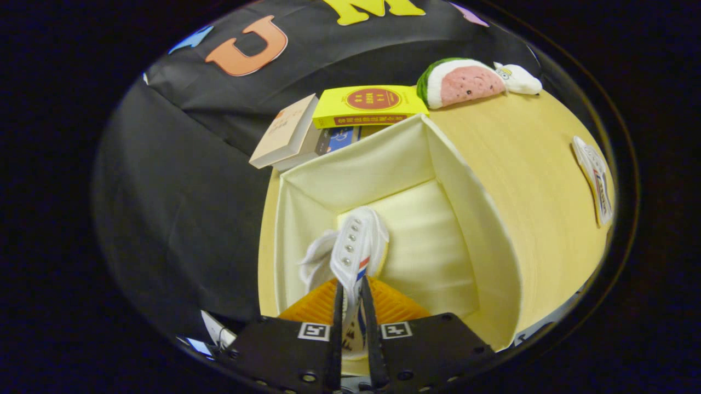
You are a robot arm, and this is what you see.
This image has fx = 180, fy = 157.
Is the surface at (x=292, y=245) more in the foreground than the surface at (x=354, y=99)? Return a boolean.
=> True
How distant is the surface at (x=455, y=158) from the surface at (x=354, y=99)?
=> Somewhere around 35.1 cm.
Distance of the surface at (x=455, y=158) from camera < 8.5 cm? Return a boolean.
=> False
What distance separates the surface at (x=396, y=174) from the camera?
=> Roughly 23.1 cm.
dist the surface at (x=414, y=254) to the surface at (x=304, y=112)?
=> Roughly 44.9 cm in a straight line.
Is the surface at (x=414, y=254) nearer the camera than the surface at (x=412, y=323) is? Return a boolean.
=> False
